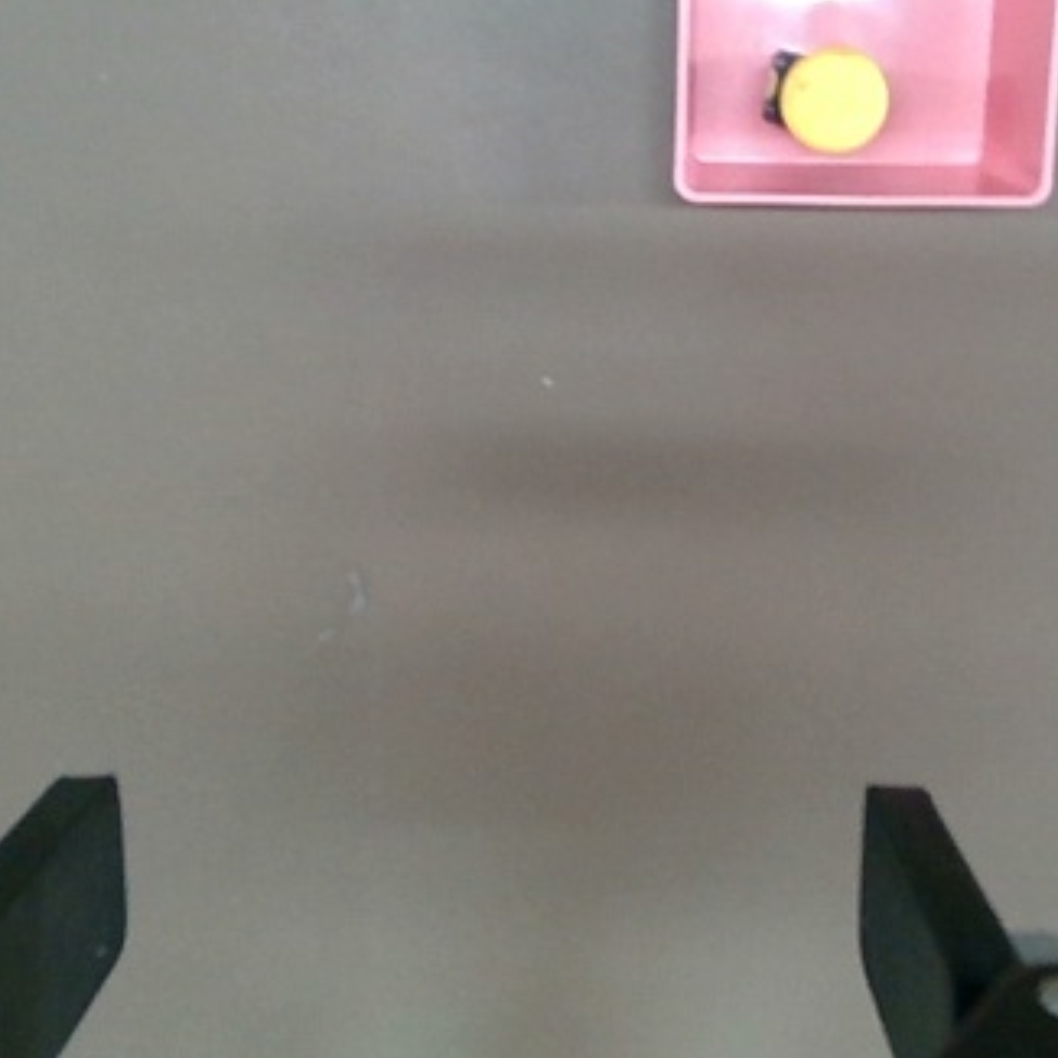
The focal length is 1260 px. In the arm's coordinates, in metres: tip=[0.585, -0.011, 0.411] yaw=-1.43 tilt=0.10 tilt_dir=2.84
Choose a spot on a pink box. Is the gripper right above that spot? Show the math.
Pink box: at (1020, 63)
Going straight down, the gripper lands at: (594, 300)
Offset right in the picture ≈ 0.174 m
Offset up in the picture ≈ 0.103 m
Picture right, in the arm's axes = (cos(yaw), sin(yaw)) = (cos(-1.43), sin(-1.43)) = (0.140, -0.990)
Picture up, in the arm's axes = (-sin(yaw), cos(yaw)) = (0.990, 0.140)
Move = offset right × picture right + offset up × picture up = 0.174 × (0.140, -0.990) + 0.103 × (0.990, 0.140) = (0.126, -0.158) m
Goal = tip + move = (0.585, -0.011) + (0.126, -0.158) = (0.711, -0.169) m
Distance to move = √(0.126² + (-0.158)²) = 0.202 m
Lined up (within 0.02 m)? 0.202 ≥ 0.02, so no
